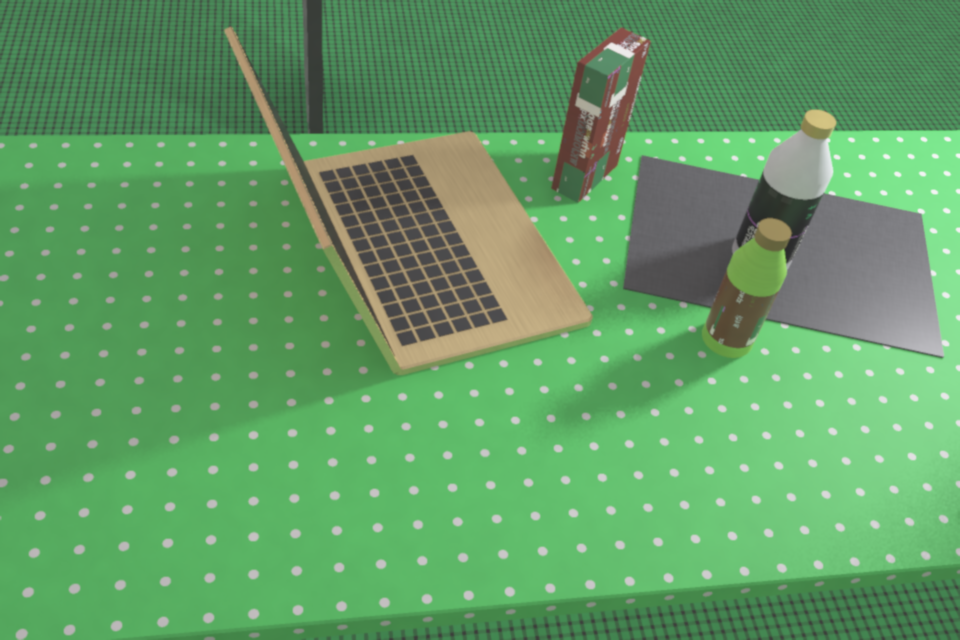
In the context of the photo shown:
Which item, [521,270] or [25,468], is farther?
[521,270]

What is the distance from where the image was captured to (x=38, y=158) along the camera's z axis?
3.616 feet

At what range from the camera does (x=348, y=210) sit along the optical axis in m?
1.081

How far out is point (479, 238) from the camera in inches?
42.34

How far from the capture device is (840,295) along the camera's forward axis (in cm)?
109.1

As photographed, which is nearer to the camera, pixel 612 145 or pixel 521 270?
pixel 521 270

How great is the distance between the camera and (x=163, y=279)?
100.5 cm

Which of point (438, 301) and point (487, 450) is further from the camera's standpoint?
point (438, 301)

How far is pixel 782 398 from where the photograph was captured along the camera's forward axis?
98.8 cm

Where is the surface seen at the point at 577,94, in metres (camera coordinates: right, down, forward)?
(0.102, -0.235, 1.059)

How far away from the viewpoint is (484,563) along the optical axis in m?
0.835

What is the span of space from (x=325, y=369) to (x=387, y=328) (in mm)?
72

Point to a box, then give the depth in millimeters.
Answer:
(599, 113), 1056 millimeters

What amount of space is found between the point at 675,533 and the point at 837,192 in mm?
543

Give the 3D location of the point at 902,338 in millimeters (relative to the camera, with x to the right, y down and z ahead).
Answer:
(439, 19, 1057)

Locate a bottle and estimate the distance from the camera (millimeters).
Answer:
(748, 291), 949 millimeters

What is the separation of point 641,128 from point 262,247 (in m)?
1.771

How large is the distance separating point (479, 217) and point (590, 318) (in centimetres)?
17.5

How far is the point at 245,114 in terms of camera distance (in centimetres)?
250.6
